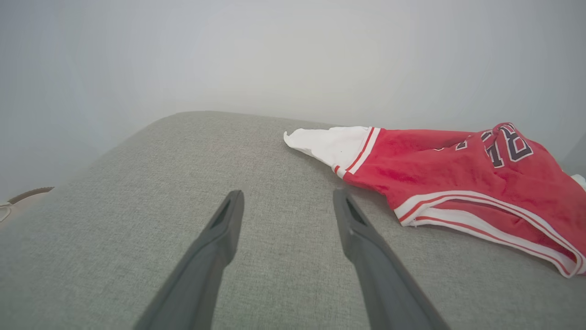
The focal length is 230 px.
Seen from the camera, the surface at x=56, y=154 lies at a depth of 60.7 cm.
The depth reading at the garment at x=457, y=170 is 25.2 cm.
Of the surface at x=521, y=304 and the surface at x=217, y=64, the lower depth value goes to the surface at x=521, y=304.
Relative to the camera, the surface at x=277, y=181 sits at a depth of 27.4 cm.
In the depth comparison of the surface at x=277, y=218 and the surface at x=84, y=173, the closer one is the surface at x=277, y=218.
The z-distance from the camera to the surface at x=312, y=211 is 23.7 cm.
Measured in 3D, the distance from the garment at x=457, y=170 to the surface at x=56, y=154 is 92.8 cm.
